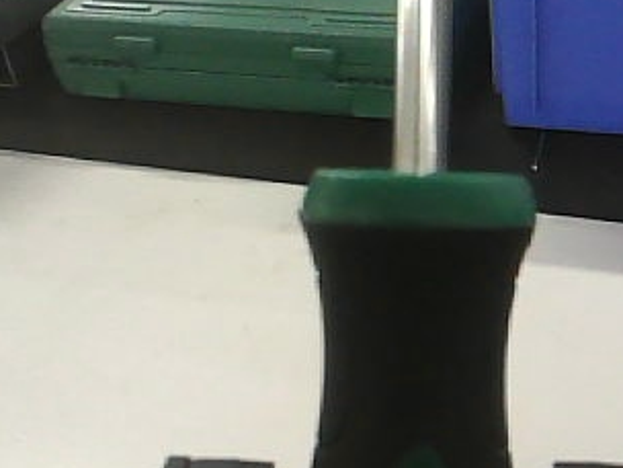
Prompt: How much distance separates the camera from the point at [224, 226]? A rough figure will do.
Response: The depth is 792 mm.

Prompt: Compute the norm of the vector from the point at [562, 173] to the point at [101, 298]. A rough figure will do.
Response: Roughly 347 mm in a straight line.

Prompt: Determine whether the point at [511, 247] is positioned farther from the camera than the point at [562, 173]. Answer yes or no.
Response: no

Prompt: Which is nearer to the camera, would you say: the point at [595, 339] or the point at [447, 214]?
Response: The point at [447, 214] is the nearer one.

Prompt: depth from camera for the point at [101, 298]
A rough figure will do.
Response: It's about 737 mm away.

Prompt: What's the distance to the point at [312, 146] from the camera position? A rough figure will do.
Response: It's about 830 mm away.

